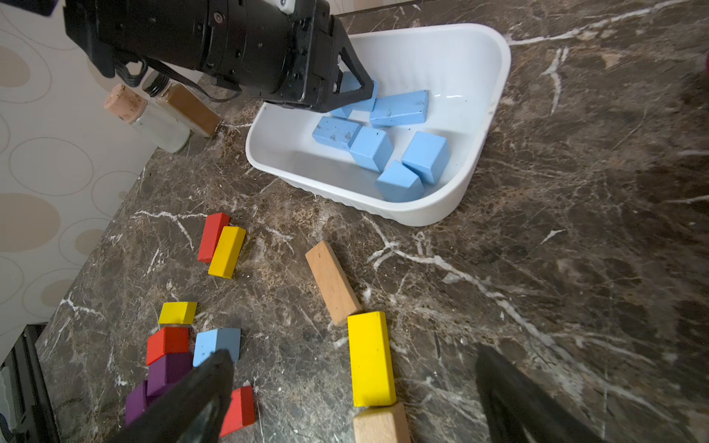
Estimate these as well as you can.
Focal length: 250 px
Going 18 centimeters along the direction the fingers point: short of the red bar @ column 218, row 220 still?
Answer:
yep
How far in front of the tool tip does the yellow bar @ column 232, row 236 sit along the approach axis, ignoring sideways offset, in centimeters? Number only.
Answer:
20.7
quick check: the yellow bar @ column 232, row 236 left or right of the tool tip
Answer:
left
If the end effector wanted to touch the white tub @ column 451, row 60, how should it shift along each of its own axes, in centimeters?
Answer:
9.0 right, 10.8 up, 20.6 forward
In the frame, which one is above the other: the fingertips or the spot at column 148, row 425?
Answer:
the fingertips
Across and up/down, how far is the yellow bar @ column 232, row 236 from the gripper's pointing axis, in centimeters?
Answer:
15.3 left, 6.9 down
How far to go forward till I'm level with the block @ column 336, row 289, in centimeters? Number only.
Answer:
11.3
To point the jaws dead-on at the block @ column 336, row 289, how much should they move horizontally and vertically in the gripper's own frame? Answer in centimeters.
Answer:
1.7 left, 6.7 down
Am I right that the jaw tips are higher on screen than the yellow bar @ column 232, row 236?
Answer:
nope
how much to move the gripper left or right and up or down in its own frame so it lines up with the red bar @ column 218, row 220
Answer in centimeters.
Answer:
18.4 left, 6.2 down
